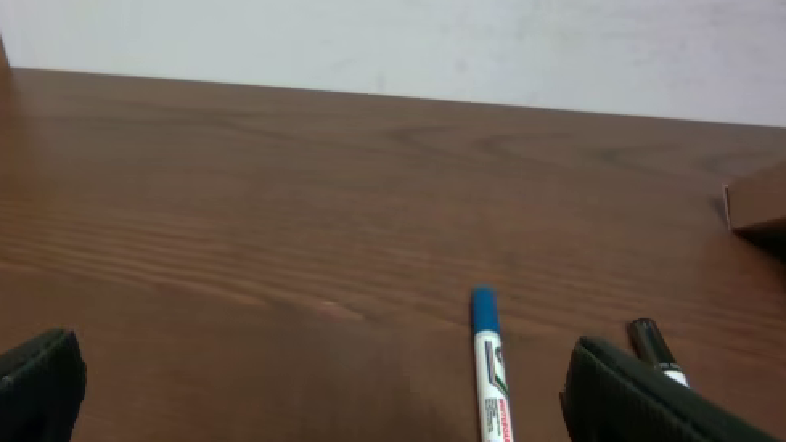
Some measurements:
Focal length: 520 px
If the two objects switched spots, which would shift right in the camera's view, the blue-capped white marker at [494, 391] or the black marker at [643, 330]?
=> the blue-capped white marker
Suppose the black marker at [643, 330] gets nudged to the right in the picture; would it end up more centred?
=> no
